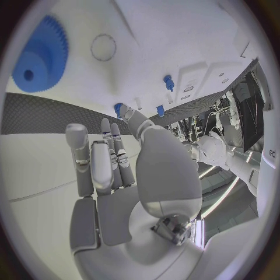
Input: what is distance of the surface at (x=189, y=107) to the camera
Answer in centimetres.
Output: 31.9cm
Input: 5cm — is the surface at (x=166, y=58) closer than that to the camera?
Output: no
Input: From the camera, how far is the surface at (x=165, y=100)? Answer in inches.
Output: 7.9in
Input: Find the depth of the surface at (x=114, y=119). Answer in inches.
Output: 8.9in
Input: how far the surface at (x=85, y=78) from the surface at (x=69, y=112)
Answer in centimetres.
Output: 8.5cm
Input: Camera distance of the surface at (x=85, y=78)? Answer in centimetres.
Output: 7.3cm
